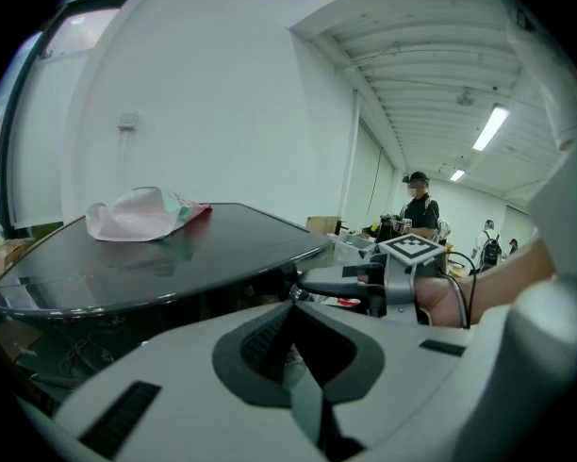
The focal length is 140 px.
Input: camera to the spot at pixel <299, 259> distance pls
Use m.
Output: Roughly 0.183m from the viewpoint.
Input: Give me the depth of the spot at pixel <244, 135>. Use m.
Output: Estimated at 0.763m.
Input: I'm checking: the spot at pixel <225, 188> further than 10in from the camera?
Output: yes
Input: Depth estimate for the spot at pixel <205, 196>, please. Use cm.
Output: That's 73.7cm.
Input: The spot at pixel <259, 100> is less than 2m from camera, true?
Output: yes
